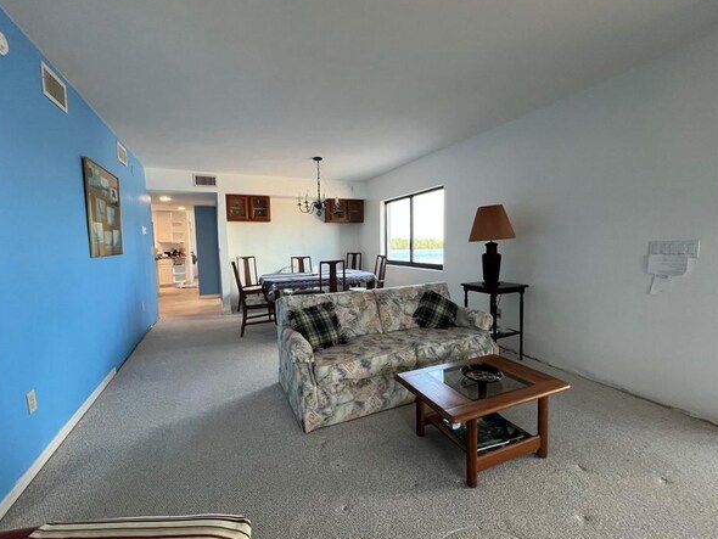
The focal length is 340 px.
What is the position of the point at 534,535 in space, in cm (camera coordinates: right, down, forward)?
(72, 109, 138)

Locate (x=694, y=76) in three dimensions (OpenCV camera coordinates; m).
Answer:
(2.16, -1.24, 2.19)

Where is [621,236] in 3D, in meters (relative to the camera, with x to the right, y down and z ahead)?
(2.03, -0.25, 2.63)

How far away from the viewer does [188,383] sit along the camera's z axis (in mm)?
2987

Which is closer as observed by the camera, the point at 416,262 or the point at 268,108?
the point at 268,108

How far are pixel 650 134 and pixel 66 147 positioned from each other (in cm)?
414

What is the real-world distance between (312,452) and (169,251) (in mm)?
9760

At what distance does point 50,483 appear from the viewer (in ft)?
5.75

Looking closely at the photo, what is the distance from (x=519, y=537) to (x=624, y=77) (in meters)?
3.10

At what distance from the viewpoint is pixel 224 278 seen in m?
5.87

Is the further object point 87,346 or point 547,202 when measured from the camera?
point 547,202

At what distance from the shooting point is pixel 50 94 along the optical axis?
2.23 metres

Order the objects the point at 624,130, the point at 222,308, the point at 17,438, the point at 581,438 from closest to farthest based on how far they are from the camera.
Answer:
the point at 17,438 → the point at 581,438 → the point at 624,130 → the point at 222,308

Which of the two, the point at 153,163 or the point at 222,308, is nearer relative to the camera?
the point at 153,163

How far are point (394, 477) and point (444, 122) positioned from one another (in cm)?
322

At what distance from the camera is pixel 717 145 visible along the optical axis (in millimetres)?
2112

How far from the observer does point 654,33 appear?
208 cm

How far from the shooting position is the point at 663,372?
2.41 metres

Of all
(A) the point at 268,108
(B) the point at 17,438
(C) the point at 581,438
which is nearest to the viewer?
(B) the point at 17,438

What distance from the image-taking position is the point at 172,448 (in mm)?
2035

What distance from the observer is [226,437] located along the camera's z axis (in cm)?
215

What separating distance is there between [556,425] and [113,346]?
12.3 ft

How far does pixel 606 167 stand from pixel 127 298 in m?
4.83
